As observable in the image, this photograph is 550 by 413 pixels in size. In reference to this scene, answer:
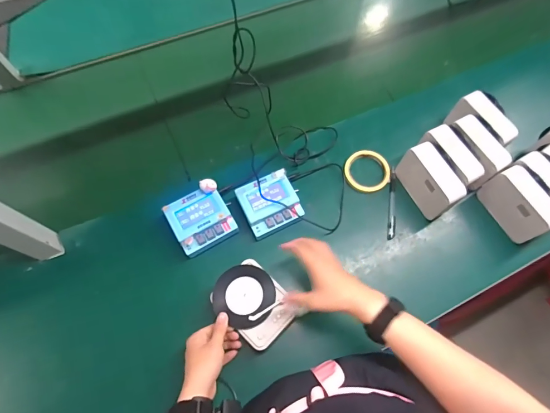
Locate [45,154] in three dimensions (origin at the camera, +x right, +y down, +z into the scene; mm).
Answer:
(-563, -129, 891)

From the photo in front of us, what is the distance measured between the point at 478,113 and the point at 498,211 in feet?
0.640

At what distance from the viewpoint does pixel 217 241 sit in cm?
62.9

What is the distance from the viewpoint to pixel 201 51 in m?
0.879

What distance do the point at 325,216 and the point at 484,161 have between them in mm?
312

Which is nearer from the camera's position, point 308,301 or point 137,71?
point 308,301

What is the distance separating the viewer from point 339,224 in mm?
647

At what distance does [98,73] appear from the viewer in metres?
0.870

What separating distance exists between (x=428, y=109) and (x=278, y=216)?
16.80 inches

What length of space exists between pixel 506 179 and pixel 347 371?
44.5 cm

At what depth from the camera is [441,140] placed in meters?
0.601

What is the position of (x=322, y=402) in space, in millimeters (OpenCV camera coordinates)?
(53, 211, 360)

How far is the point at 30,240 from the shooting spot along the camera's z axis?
1.892ft

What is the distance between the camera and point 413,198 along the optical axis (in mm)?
657

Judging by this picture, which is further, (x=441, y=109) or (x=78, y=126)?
(x=78, y=126)

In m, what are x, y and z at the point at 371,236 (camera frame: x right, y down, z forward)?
(0.189, 0.059, 0.637)

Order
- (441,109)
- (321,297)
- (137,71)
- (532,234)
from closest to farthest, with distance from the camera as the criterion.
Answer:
1. (321,297)
2. (532,234)
3. (441,109)
4. (137,71)

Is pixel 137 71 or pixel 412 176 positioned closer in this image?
pixel 412 176

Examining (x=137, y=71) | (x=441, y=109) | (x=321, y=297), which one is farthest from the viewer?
(x=137, y=71)

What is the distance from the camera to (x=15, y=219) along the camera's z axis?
0.550m

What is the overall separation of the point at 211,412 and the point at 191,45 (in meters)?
0.802

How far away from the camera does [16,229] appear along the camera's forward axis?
55.2cm

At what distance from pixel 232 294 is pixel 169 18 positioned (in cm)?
77.6
